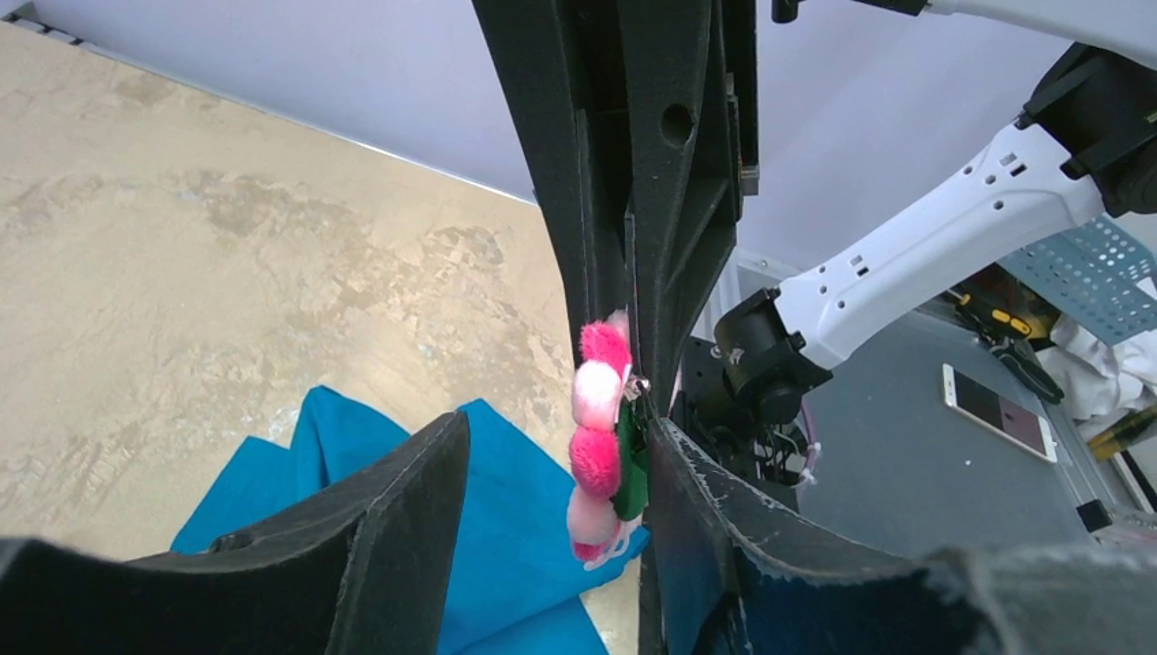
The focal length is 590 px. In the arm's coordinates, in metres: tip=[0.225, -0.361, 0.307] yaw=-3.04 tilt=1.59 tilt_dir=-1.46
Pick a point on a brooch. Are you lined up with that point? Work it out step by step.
Brooch: pixel (598, 438)
Going straight down, the gripper lands at: (556, 427)
Offset right in the image: about 0.008 m
Offset up in the image: about -0.006 m
Image right, in the arm's axes = (cos(yaw), sin(yaw)) = (cos(-3.04), sin(-3.04)) = (-0.995, -0.101)
Image up, in the arm's axes = (-sin(yaw), cos(yaw)) = (0.101, -0.995)
Move = offset right * image right + offset up * image up = 0.008 * (-0.995, -0.101) + (-0.006) * (0.101, -0.995) = (-0.009, 0.005) m
Goal = tip + move = (0.225, -0.361) + (-0.009, 0.005) = (0.216, -0.356) m
Distance to move = sqrt((-0.009)^2 + 0.005^2) = 0.010 m
Lined up (within 0.02 m)? 0.010 < 0.02, so yes
